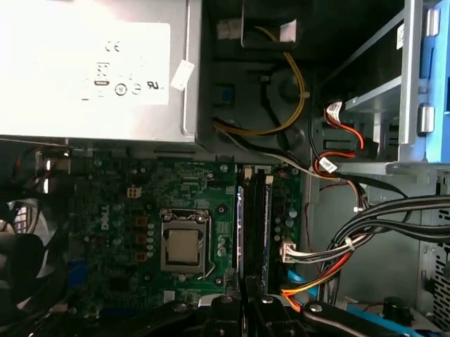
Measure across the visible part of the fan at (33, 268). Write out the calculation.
Physical span ≈ 8.8 cm
Edges: (33, 199), (33, 316)
Span in the image = 316 - 199 = 117 px
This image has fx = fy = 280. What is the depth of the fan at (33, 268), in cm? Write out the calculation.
Distance from the camera = focal length × physical span / span in the image = 280 × 8.8 / 117 = 21.1 cm
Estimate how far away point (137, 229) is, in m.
0.290
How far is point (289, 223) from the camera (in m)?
0.280
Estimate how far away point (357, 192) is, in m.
0.254
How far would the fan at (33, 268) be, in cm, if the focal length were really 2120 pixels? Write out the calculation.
Distance from the camera = focal length × physical span / span in the image = 2120 × 8.8 / 117 = 159.5 cm
